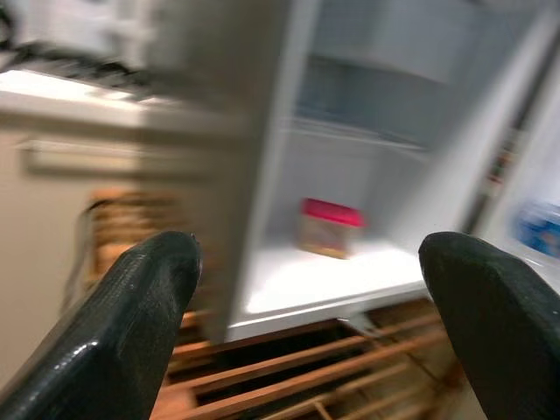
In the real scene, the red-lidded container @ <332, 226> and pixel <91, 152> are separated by 45.0 cm, point to point.
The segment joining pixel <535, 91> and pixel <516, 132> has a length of 5.3 cm.
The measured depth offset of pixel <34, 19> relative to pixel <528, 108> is 37.2 cm.
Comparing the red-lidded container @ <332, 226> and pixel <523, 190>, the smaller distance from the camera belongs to pixel <523, 190>.
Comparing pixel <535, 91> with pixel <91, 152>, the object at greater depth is pixel <91, 152>.
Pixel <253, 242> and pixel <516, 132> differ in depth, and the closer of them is pixel <253, 242>.
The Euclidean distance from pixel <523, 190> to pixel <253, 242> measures 32.3 cm.
